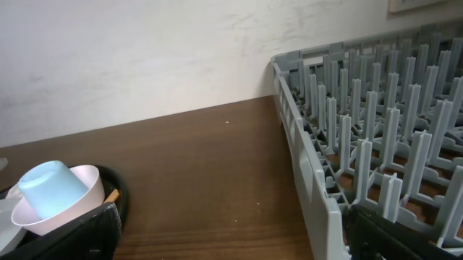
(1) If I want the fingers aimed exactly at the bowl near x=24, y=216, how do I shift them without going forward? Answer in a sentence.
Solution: Along its own axes, the gripper should go toward the bowl near x=24, y=216 by 29.0 centimetres left and 17.7 centimetres down.
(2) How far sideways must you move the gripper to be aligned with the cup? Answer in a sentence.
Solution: The lateral move that lines the hand up with the cup is 24.8 centimetres left.
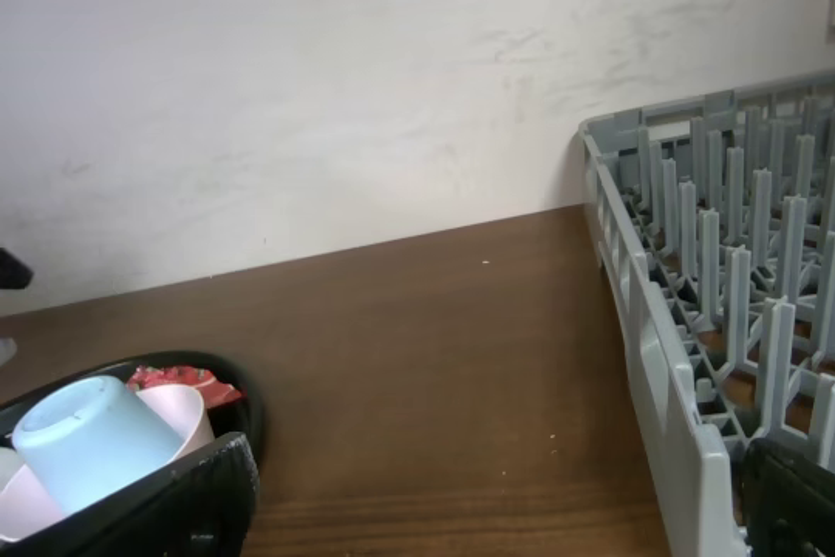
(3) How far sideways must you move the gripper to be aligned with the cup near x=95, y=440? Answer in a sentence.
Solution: The lateral move that lines the hand up with the cup near x=95, y=440 is 23.6 centimetres left.
